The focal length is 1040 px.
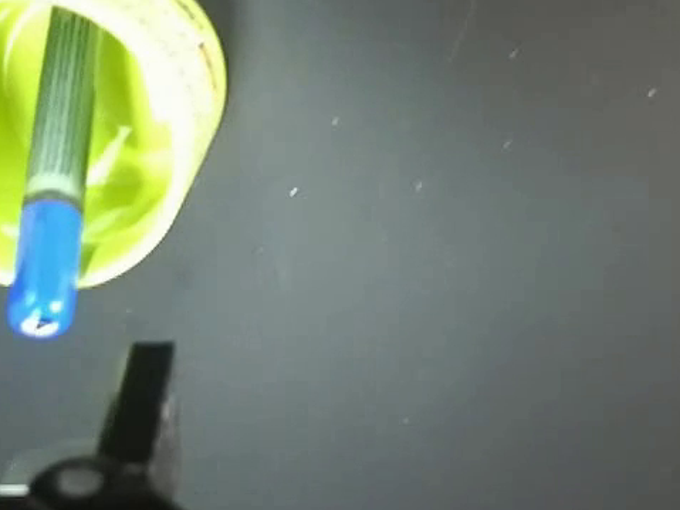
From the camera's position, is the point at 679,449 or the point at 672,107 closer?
the point at 672,107

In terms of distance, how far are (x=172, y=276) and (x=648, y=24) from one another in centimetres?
19.3

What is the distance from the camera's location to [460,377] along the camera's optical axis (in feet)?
1.35

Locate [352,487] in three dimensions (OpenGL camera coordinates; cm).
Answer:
(0.5, -9.6, -43.1)

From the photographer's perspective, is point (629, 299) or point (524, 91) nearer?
point (524, 91)

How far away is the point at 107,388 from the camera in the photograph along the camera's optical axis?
0.42 m

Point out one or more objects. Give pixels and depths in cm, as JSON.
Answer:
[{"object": "marker", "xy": [48, 245], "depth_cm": 27.9}]

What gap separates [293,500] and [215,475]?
0.03 m

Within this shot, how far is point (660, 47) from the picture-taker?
0.36 m

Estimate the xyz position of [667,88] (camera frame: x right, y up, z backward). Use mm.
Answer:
(113, 57, -369)

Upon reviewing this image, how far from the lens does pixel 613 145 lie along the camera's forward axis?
377 mm

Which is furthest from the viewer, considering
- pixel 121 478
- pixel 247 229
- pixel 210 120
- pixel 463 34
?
pixel 247 229

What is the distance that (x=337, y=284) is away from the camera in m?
0.40

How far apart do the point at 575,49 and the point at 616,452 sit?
0.533ft

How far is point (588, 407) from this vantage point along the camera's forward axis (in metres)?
0.41

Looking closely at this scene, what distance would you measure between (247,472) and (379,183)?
136mm

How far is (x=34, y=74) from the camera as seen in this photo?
0.36 metres

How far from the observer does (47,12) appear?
35.0 centimetres
